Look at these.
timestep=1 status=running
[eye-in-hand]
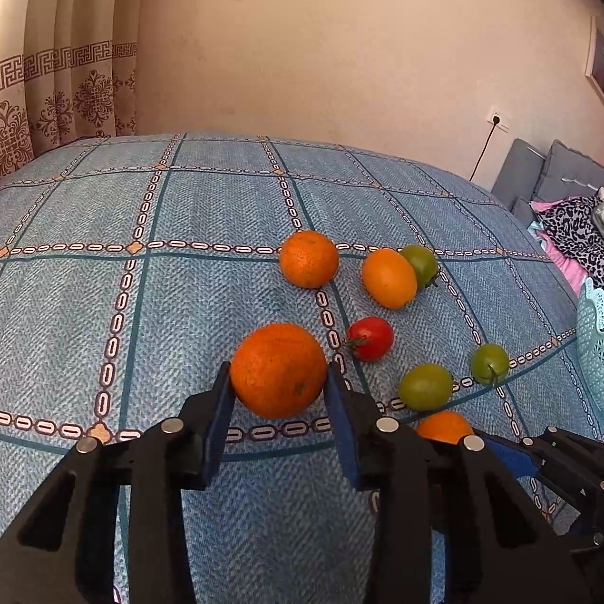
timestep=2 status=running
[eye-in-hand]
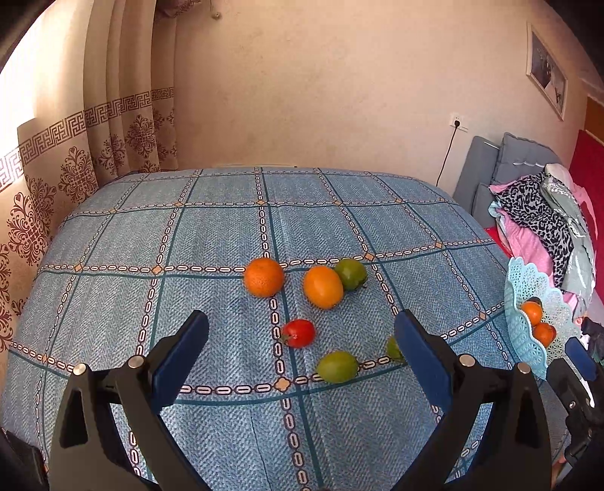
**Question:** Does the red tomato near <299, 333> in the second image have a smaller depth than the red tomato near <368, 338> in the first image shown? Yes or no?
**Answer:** No

